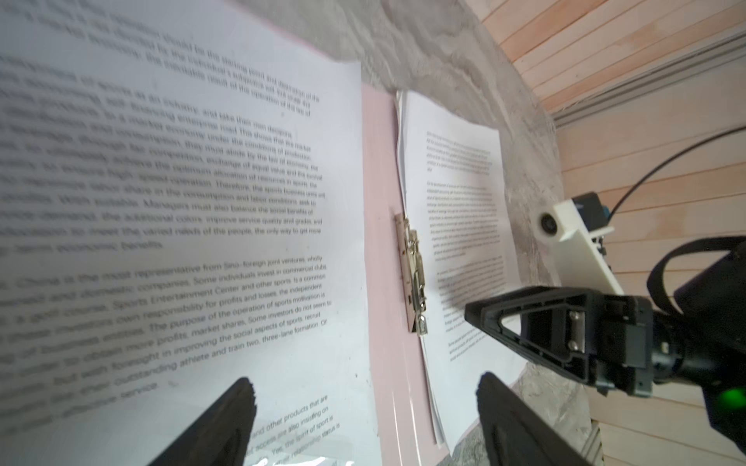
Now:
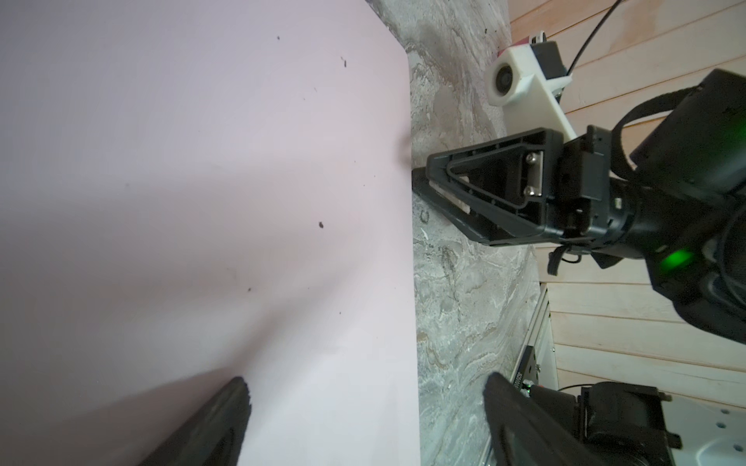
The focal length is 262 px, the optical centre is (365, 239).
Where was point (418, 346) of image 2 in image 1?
hidden
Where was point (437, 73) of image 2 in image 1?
[518, 247]
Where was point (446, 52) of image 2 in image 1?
[523, 234]
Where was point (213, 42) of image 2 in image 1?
[453, 256]
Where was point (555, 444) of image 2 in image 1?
on the gripper
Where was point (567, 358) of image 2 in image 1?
out of view
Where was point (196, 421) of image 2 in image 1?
on the gripper
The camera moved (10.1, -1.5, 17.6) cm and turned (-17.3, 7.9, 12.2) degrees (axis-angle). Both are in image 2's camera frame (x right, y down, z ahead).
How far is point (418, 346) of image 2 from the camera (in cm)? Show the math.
Same point in image 1: hidden, so can't triangulate
Estimated depth ≈ 20.0 cm
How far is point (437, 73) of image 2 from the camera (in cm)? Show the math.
Same point in image 1: (518, 247)
Lens distortion: small, but non-square pixels can throw off triangulation
Estimated depth ≈ 24.6 cm
